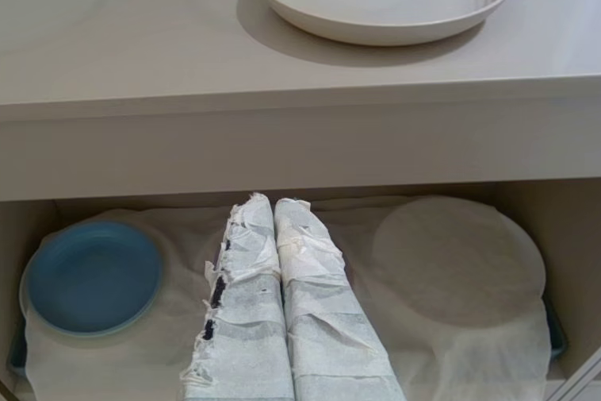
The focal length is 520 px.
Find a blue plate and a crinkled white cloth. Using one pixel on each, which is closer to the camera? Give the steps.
Blue plate: pixel (93, 275), depth ≈ 79.4 cm
Crinkled white cloth: pixel (118, 385), depth ≈ 71.0 cm
Comparison: 71.0 < 79.4
Answer: crinkled white cloth
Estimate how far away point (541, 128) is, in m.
0.381
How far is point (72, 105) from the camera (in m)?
0.358
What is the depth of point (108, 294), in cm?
77.4
